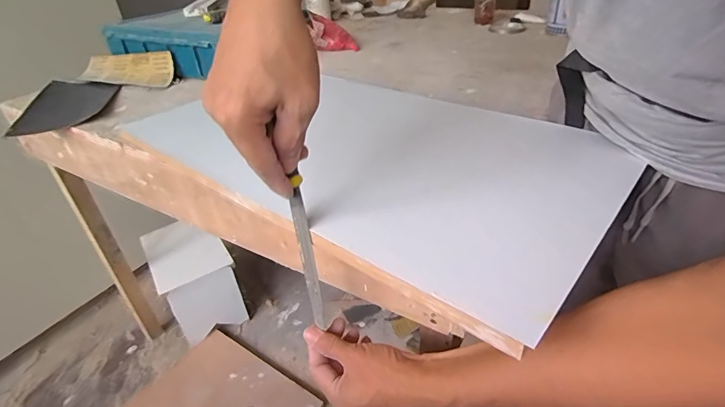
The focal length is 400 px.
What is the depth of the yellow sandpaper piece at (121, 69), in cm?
93.4
